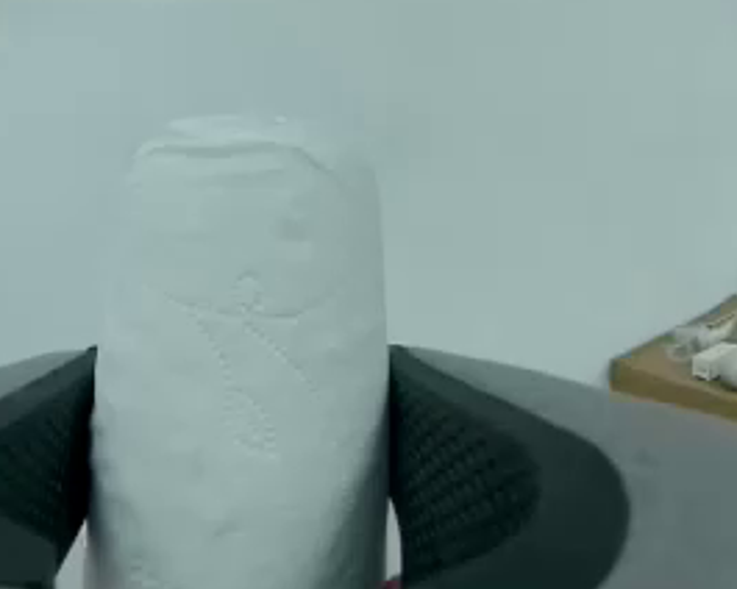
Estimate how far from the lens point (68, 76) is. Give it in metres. 0.877 meters
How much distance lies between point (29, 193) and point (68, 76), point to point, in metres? 0.373 meters
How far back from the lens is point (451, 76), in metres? 1.078 meters
